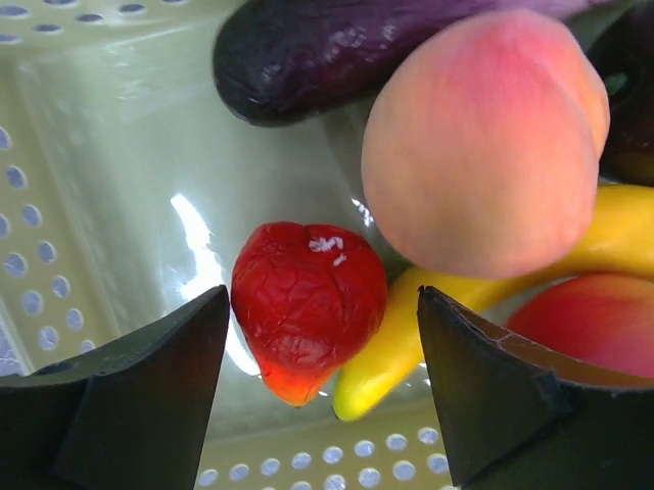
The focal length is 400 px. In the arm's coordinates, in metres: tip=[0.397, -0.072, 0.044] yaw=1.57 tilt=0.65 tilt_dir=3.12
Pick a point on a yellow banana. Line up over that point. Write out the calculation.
Yellow banana: at (616, 244)
Where the gripper would land: (321, 291)
Offset right in the picture ≈ 0.102 m
Offset up in the picture ≈ 0.020 m
Picture right, in the arm's axes = (cos(yaw), sin(yaw)) = (cos(1.57), sin(1.57)) = (0.001, 1.000)
Picture up, in the arm's axes = (-sin(yaw), cos(yaw)) = (-1.000, 0.001)
Move = offset right · picture right + offset up · picture up = 0.102 · (0.001, 1.000) + 0.020 · (-1.000, 0.001) = (-0.020, 0.102) m
Goal = tip + move = (0.397, -0.072) + (-0.020, 0.102) = (0.377, 0.030) m
Distance to move = √((-0.020)² + 0.102²) = 0.104 m
Lined up before the move (within 0.02 m)? 0.104 ≥ 0.02, so no
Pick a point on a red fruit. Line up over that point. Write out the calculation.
Red fruit: at (310, 291)
Where the gripper would land: (321, 291)
Offset right in the picture ≈ -0.004 m
Offset up in the picture ≈ 0.009 m
Picture right, in the arm's axes = (cos(yaw), sin(yaw)) = (cos(1.57), sin(1.57)) = (0.001, 1.000)
Picture up, in the arm's axes = (-sin(yaw), cos(yaw)) = (-1.000, 0.001)
Move = offset right · picture right + offset up · picture up = -0.004 · (0.001, 1.000) + 0.009 · (-1.000, 0.001) = (-0.009, -0.004) m
Goal = tip + move = (0.397, -0.072) + (-0.009, -0.004) = (0.388, -0.076) m
Distance to move = √((-0.009)² + (-0.004)²) = 0.010 m
Lined up before the move (within 0.02 m)? 0.010 < 0.02, so yes
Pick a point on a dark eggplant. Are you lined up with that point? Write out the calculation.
Dark eggplant: at (293, 60)
Where the gripper would land: (321, 291)
Offset right in the picture ≈ -0.009 m
Offset up in the picture ≈ 0.079 m
Picture right, in the arm's axes = (cos(yaw), sin(yaw)) = (cos(1.57), sin(1.57)) = (0.001, 1.000)
Picture up, in the arm's axes = (-sin(yaw), cos(yaw)) = (-1.000, 0.001)
Move = offset right · picture right + offset up · picture up = -0.009 · (0.001, 1.000) + 0.079 · (-1.000, 0.001) = (-0.079, -0.009) m
Goal = tip + move = (0.397, -0.072) + (-0.079, -0.009) = (0.318, -0.081) m
Distance to move = √((-0.079)² + (-0.009)²) = 0.080 m
Lined up (within 0.02 m)? 0.080 ≥ 0.02, so no
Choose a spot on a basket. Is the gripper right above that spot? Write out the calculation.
Basket: at (137, 188)
Where the gripper would land: (321, 291)
Offset right in the picture ≈ -0.078 m
Offset up in the picture ≈ 0.035 m
Picture right, in the arm's axes = (cos(yaw), sin(yaw)) = (cos(1.57), sin(1.57)) = (0.001, 1.000)
Picture up, in the arm's axes = (-sin(yaw), cos(yaw)) = (-1.000, 0.001)
Move = offset right · picture right + offset up · picture up = -0.078 · (0.001, 1.000) + 0.035 · (-1.000, 0.001) = (-0.035, -0.078) m
Goal = tip + move = (0.397, -0.072) + (-0.035, -0.078) = (0.362, -0.150) m
Distance to move = √((-0.035)² + (-0.078)²) = 0.085 m
Lined up (within 0.02 m)? 0.085 ≥ 0.02, so no
